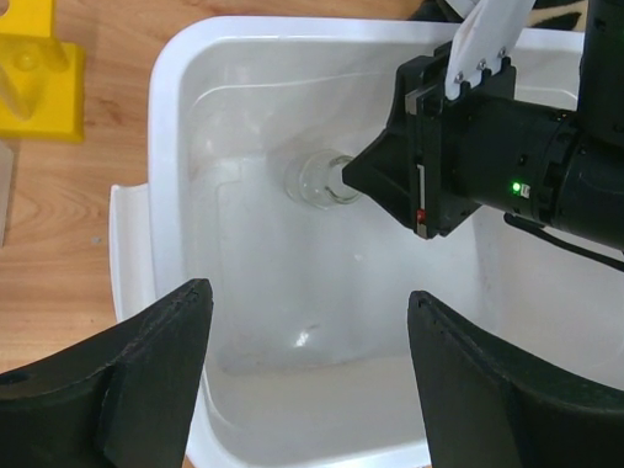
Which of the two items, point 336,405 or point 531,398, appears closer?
point 531,398

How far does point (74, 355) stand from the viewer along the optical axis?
0.088 metres

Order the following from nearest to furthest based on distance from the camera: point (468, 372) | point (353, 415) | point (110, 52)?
point (468, 372) → point (353, 415) → point (110, 52)

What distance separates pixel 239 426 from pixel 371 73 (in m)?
0.219

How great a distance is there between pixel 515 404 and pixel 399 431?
192 millimetres

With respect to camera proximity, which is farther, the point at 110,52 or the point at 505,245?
the point at 505,245

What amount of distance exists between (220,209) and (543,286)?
11.23 inches

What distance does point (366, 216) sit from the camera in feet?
1.437

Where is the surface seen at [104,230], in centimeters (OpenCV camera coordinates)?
(-16.4, -0.2, 37.7)

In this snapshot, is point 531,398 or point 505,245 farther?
point 505,245

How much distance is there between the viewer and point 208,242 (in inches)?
15.63

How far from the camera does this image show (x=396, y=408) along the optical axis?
293 mm

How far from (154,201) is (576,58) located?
10.89 inches

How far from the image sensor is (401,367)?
0.424 m

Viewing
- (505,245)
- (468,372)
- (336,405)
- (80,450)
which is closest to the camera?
(80,450)

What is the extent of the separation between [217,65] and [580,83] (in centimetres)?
17.3

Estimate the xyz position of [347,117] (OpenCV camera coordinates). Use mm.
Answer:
(27, -87, 362)

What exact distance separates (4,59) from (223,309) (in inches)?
9.85

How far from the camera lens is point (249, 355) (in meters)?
0.394

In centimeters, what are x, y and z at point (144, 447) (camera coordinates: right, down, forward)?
(-3.3, 4.2, 9.5)

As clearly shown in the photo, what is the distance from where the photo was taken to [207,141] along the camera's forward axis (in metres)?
0.360

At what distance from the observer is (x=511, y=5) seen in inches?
8.63

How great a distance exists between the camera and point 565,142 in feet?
0.696
